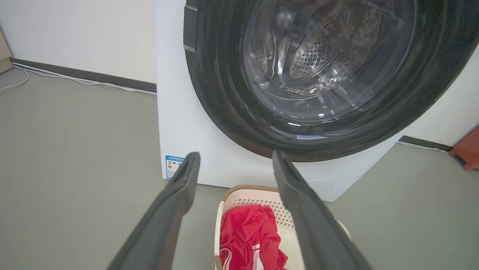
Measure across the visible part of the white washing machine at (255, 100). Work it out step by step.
Real span ~ 58.2 cm
Endpoints: (157, 100), (435, 100)
Apparent span = 435 - 157 = 278 px
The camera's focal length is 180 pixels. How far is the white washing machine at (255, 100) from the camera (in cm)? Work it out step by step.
Depth = focal length * real span / apparent span = 180 * 58.2 / 278 = 37.7 cm
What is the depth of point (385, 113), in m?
0.389
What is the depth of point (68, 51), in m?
0.812
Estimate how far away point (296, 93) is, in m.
0.426
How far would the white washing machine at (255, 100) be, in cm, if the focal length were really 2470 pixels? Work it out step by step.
Depth = focal length * real span / apparent span = 2470 * 58.2 / 278 = 517.1 cm
